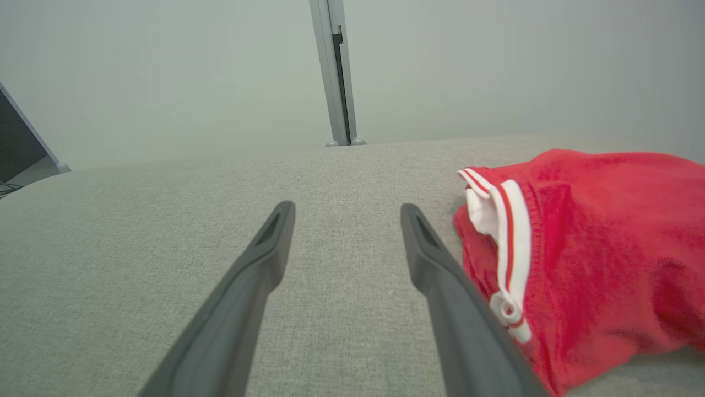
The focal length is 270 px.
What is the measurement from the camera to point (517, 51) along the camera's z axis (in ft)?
1.834

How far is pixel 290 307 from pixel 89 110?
37.41 inches

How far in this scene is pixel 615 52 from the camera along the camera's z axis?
53.1 centimetres

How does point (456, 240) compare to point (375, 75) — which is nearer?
point (456, 240)

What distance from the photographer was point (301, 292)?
0.649 feet

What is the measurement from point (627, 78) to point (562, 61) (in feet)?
0.494

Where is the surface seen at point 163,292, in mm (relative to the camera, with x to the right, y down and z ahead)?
(-148, 77, 211)

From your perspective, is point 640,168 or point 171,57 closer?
point 640,168

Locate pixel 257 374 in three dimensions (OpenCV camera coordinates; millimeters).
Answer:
(-55, 105, 157)

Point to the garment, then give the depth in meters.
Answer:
[595,259], 0.128 meters

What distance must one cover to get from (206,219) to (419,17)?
555 millimetres

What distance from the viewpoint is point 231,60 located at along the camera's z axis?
633 mm

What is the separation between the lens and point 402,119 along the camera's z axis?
676 millimetres

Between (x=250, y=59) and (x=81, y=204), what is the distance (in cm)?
44.9

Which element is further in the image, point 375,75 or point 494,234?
point 375,75

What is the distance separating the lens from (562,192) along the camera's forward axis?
0.151 m

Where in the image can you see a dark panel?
(16, 143)

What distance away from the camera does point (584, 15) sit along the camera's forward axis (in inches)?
19.93

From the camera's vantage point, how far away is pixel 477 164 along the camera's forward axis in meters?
0.322
